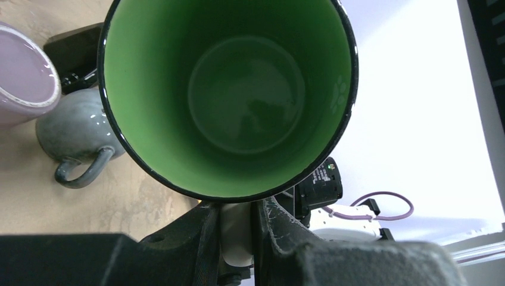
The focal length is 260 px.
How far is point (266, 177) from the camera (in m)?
0.118
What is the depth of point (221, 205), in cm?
10.8
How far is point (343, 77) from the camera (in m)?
0.104
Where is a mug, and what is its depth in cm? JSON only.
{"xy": [228, 72], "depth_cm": 16.4}
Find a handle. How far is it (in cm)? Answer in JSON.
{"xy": [69, 164], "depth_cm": 31.2}
